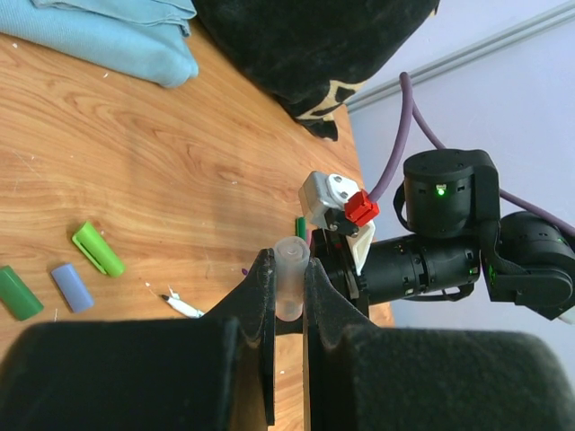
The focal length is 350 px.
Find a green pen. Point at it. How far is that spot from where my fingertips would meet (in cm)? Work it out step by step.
Where the fingertips would meet: at (291, 262), depth ~ 14.9 cm
Green pen: at (91, 242), depth ~ 22.9 cm
Forward = object depth - fingertip depth = 22.9 - 14.9 = 8.0 cm
Right of the fingertips ~ -13.2 cm
Down from the fingertips ~ -0.3 cm
Straight-line distance = sqrt(forward**2 + right**2 + down**2) = sqrt(8.0**2 + (-13.2)**2 + (-0.3)**2) = 15.4 cm
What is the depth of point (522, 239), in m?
0.29
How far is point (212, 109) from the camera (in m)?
0.40
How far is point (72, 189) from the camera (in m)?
0.24
